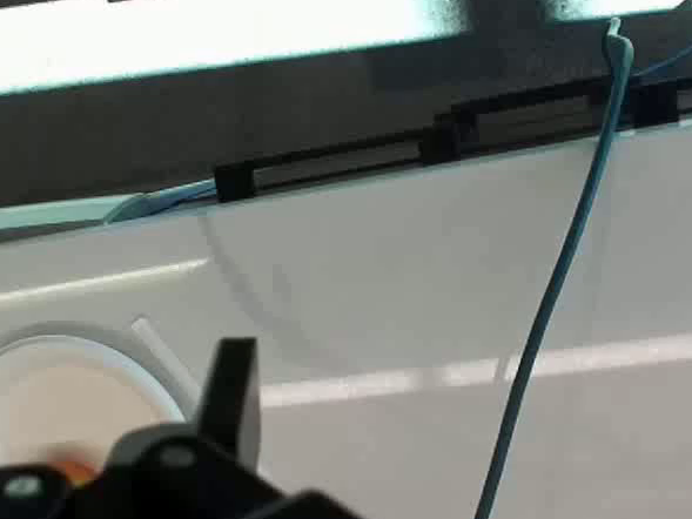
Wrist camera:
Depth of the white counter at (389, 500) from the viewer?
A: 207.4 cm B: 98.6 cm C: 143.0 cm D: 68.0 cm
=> D
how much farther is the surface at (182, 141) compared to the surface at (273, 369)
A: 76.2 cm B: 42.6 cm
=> A
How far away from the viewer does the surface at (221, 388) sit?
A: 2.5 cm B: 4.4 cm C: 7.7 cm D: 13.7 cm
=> D
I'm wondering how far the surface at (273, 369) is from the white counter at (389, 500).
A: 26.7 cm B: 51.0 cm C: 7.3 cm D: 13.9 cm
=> D
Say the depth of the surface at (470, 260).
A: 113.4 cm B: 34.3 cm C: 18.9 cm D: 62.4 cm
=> D
